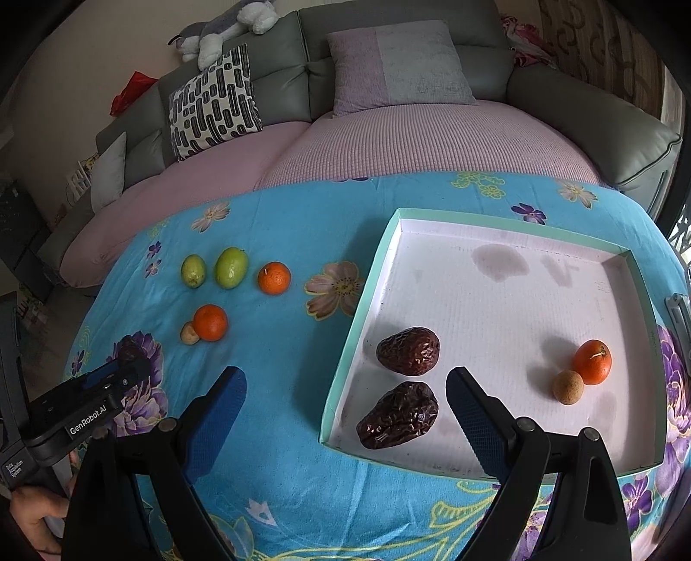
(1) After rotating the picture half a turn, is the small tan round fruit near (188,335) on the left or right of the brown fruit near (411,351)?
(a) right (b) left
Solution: (a) right
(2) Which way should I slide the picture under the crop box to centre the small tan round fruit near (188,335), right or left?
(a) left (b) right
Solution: (b) right
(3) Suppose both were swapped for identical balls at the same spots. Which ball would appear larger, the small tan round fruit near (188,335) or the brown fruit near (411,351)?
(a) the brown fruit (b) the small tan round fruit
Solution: (a) the brown fruit
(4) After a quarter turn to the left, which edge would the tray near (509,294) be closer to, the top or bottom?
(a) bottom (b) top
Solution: (b) top
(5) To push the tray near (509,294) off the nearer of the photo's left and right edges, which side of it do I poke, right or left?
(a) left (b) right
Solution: (a) left
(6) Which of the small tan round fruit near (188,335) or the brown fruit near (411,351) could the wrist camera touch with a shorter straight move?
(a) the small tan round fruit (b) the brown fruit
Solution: (b) the brown fruit
